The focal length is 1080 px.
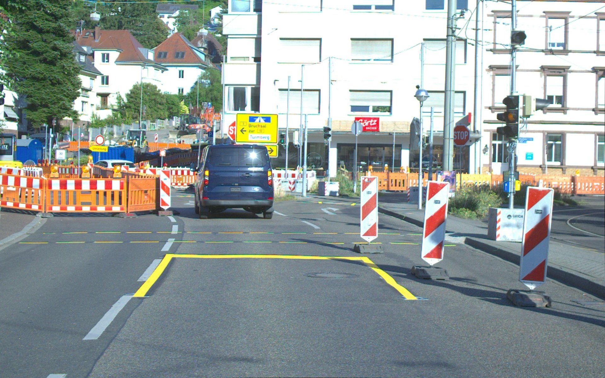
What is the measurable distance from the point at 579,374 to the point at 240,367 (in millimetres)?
2487

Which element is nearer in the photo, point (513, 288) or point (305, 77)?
point (513, 288)

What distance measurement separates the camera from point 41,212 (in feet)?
98.2

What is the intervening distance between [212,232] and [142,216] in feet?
21.3

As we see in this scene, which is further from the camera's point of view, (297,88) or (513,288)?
(297,88)

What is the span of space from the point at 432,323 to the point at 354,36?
53.6 metres

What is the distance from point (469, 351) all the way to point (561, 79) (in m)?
55.2

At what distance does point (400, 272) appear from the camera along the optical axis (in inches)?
596

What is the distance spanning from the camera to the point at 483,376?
7.90m

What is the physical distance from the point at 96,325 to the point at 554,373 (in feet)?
14.2

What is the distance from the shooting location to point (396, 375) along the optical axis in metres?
7.80

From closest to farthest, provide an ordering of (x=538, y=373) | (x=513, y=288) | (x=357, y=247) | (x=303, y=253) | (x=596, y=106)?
1. (x=538, y=373)
2. (x=513, y=288)
3. (x=303, y=253)
4. (x=357, y=247)
5. (x=596, y=106)

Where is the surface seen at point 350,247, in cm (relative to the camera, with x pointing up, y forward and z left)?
(-111, 1935, -89)

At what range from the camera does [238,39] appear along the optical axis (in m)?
65.0

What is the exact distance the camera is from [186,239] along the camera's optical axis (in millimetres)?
20904

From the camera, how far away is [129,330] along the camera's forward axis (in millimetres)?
9609

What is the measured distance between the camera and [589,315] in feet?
37.0

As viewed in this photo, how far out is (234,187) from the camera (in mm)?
27826

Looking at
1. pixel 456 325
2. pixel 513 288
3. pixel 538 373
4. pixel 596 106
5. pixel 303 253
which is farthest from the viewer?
pixel 596 106

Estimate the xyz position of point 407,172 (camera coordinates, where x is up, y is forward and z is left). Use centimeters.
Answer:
(68, 5645, -562)

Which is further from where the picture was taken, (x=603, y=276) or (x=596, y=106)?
(x=596, y=106)

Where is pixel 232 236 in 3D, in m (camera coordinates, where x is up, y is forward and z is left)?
(-1.04, 22.02, 1.39)

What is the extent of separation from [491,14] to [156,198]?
36.2 m
